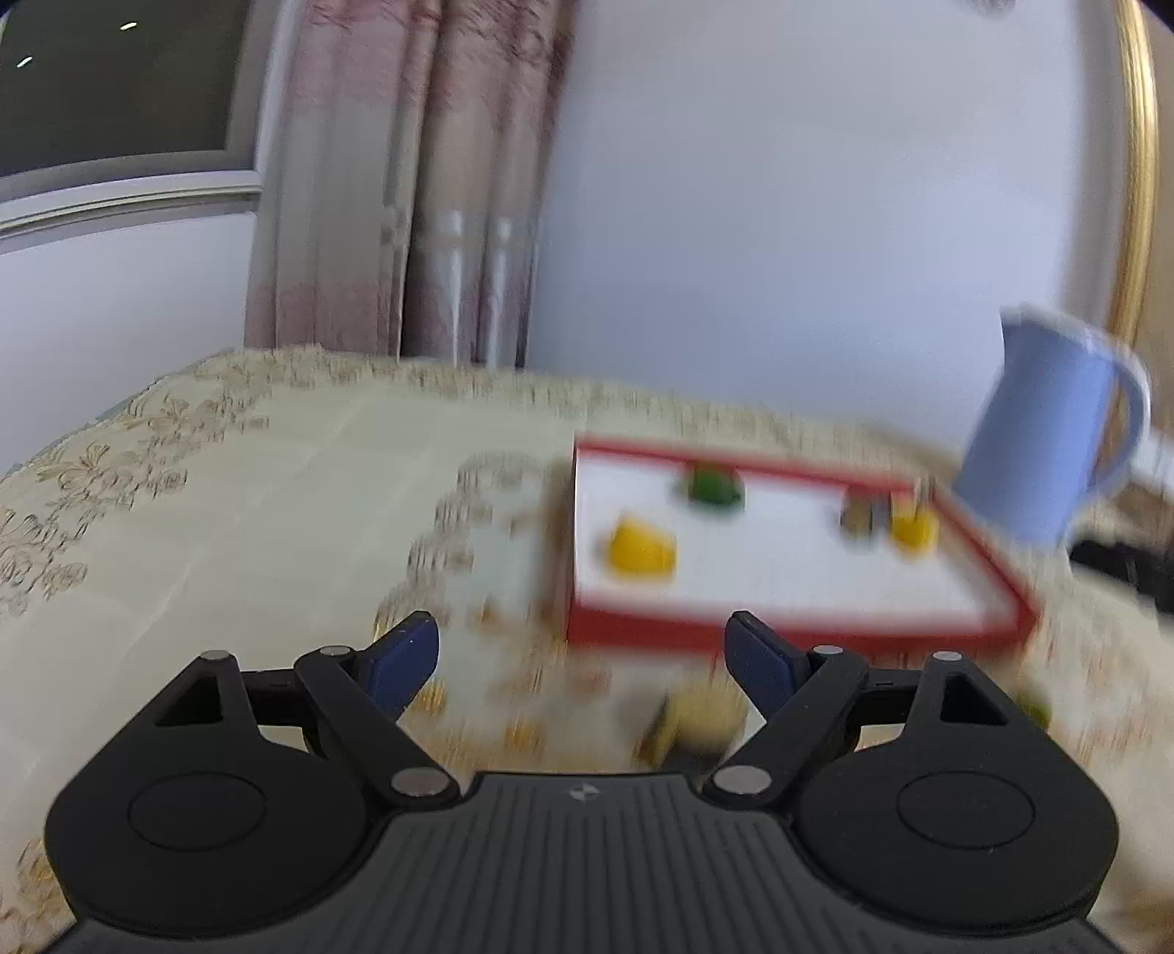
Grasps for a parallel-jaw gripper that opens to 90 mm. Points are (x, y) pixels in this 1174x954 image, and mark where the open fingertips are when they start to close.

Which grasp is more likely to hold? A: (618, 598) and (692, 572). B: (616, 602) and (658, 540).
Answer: B

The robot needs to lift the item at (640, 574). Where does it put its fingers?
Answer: [[594, 547], [688, 582]]

